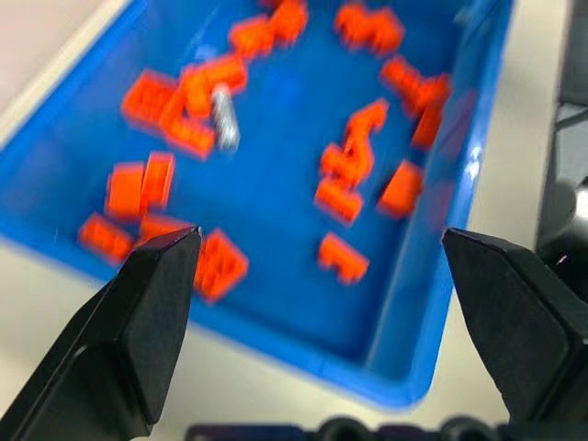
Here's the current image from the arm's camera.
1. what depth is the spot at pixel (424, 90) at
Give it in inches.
10.4 in
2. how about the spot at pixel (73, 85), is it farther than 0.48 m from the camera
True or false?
false
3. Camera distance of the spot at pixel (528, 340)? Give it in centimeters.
6.6 cm
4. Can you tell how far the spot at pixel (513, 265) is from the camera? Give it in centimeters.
7.1 cm
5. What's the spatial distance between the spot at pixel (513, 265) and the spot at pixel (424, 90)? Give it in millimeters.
226 mm
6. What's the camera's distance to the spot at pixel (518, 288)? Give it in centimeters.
6.9 cm
